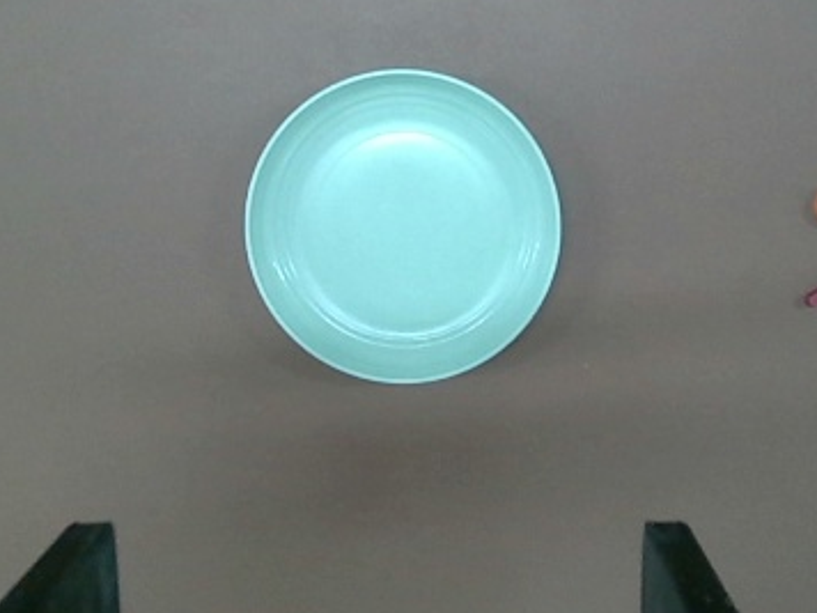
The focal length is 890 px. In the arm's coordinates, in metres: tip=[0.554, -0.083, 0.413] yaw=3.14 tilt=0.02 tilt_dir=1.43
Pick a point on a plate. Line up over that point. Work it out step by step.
Plate: at (402, 196)
Spot straight below the gripper: (425, 231)
Error right in the image ~ -0.014 m
Error up in the image ~ 0.023 m
Image right, in the arm's axes = (cos(yaw), sin(yaw)) = (cos(3.14), sin(3.14)) = (-1.000, 0.002)
Image up, in the arm's axes = (-sin(yaw), cos(yaw)) = (-0.002, -1.000)
Move = error right * image right + error up * image up = -0.014 * (-1.000, 0.002) + 0.023 * (-0.002, -1.000) = (0.014, -0.023) m
Goal = tip + move = (0.554, -0.083) + (0.014, -0.023) = (0.568, -0.106) m
Distance to move = sqrt(0.014**2 + (-0.023)**2) = 0.027 m
Lined up before moving (within 0.02 m)? 0.027 >= 0.02, so no
